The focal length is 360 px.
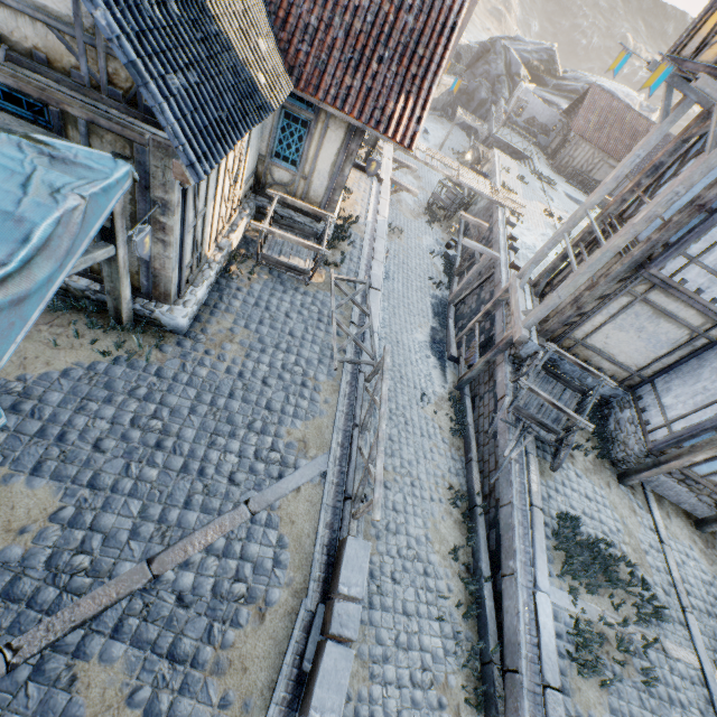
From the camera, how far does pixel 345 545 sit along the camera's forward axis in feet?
17.7

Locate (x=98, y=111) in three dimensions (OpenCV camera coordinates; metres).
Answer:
(-3.27, -3.10, 4.50)

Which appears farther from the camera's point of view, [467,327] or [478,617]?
[467,327]

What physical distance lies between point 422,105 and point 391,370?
7.39 metres

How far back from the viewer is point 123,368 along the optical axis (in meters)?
6.18

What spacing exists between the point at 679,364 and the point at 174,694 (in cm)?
1282

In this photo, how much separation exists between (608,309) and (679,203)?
2740mm

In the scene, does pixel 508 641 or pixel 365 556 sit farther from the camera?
pixel 508 641

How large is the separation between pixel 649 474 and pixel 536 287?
6.33 metres

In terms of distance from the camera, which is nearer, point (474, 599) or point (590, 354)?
point (474, 599)

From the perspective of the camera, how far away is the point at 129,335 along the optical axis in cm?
657

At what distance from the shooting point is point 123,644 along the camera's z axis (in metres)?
4.24

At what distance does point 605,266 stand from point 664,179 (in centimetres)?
244

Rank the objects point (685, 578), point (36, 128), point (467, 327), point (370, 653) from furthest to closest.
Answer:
point (467, 327) → point (685, 578) → point (370, 653) → point (36, 128)

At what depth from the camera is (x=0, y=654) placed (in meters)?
3.82

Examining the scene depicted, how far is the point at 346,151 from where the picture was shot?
920 cm

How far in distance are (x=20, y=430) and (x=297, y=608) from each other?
15.3 feet

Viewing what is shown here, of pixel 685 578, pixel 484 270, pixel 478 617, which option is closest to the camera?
pixel 478 617

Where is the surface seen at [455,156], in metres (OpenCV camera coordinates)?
(9.23, -19.27, 34.16)

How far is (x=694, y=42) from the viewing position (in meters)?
7.50

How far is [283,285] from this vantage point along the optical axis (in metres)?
9.03

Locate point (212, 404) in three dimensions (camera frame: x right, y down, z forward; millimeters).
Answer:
(-2617, 832, 6418)

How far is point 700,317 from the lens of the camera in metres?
8.82
